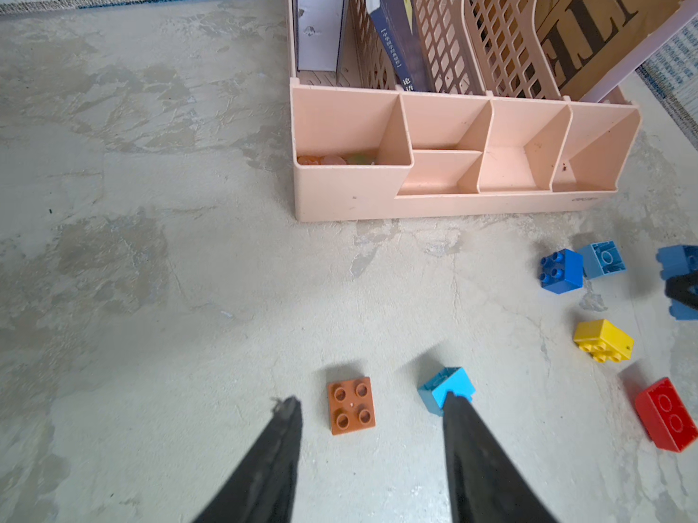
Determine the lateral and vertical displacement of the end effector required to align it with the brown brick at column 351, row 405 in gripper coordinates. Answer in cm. It's 1.9 cm left and 11.8 cm down.
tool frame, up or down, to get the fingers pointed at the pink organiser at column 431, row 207 Move down.
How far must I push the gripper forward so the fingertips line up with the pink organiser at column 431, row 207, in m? It's 0.203 m.
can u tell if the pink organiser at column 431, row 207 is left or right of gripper That's right.
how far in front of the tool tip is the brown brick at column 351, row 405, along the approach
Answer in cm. About 8.8 cm along the axis.
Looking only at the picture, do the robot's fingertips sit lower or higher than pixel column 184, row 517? The robot's fingertips are higher in the picture.
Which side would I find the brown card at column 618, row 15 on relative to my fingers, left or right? Right, as far as I can tell.
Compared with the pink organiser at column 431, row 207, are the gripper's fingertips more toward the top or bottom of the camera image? The gripper's fingertips are closer to the bottom edge than the pink organiser at column 431, row 207.
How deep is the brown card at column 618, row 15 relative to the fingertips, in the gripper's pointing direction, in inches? Roughly 9.9 in.
